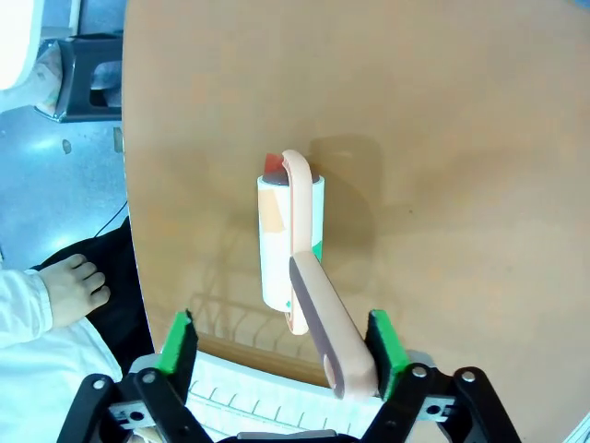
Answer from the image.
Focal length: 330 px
Q: Is the surface at (468, 345) out past 5 inches from the camera? True or false?
A: true
Q: What distance separates the surface at (552, 245) from the camera (inches)? Digits only.
A: 8.2
Q: distance camera the surface at (350, 89)
Measure in inches. Digits only.
A: 8.5
